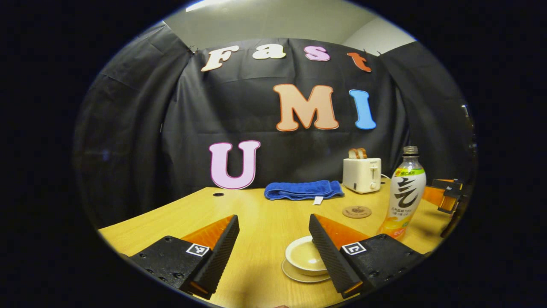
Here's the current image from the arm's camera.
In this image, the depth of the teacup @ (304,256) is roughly 12.0 cm.
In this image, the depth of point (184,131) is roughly 76.3 cm.
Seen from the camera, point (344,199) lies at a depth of 45.8 cm.
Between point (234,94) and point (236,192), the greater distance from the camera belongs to point (234,94).
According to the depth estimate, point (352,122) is 74.4 cm from the camera.
